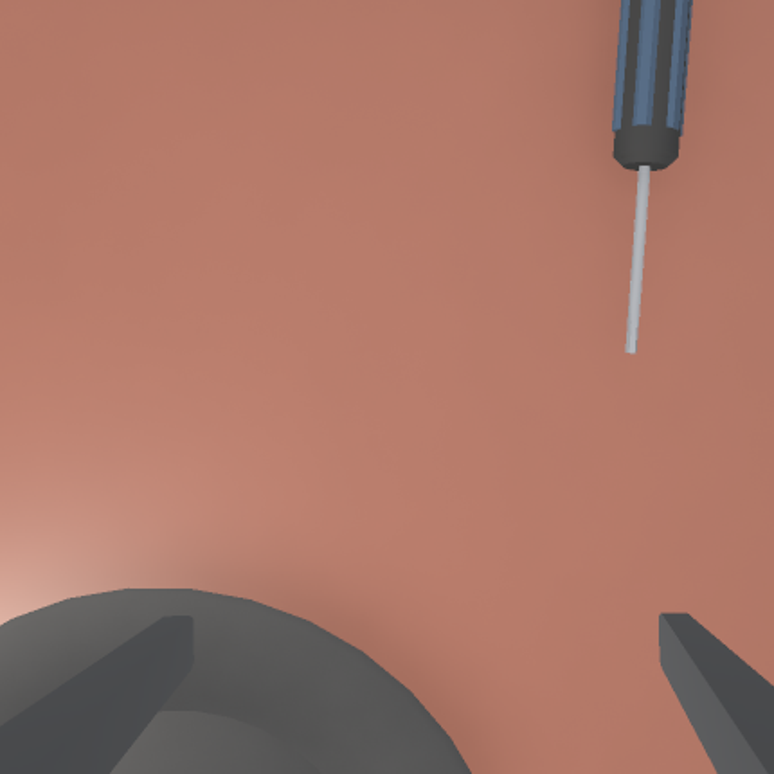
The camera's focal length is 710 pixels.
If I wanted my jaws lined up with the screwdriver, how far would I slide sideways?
Right 6.1 centimeters.
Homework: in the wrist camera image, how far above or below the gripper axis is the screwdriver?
Up 13.6 centimeters.
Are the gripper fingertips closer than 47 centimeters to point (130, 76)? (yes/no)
Yes.
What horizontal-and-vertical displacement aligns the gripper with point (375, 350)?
Left 2.3 centimeters, up 5.2 centimeters.
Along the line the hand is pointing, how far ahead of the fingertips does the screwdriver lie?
Approximately 7.3 centimeters.
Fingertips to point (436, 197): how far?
Approximately 13.8 centimeters.
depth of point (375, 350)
Approximately 23.1 centimeters.
